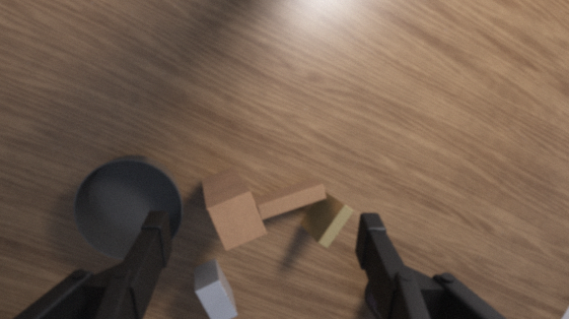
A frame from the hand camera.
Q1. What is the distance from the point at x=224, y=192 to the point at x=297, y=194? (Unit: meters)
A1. 0.108 m

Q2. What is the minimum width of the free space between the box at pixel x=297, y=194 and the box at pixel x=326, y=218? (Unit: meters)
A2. 0.005 m

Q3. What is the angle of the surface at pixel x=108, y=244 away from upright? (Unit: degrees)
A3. 3 degrees

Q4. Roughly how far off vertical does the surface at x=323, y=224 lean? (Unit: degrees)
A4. 1 degree

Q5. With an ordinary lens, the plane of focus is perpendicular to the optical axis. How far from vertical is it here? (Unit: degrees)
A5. 74 degrees

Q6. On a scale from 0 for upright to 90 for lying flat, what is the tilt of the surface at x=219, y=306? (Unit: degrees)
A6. 90 degrees

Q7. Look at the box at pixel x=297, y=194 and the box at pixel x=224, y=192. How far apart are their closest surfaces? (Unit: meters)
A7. 0.007 m

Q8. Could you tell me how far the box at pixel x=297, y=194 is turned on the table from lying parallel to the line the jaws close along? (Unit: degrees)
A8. 17 degrees

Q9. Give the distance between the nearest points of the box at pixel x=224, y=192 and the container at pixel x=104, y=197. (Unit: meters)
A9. 0.024 m

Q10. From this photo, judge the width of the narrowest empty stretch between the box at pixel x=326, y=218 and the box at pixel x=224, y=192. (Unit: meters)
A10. 0.073 m

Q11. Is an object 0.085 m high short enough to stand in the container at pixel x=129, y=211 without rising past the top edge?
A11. no

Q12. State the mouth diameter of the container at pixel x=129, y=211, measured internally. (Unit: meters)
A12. 0.102 m

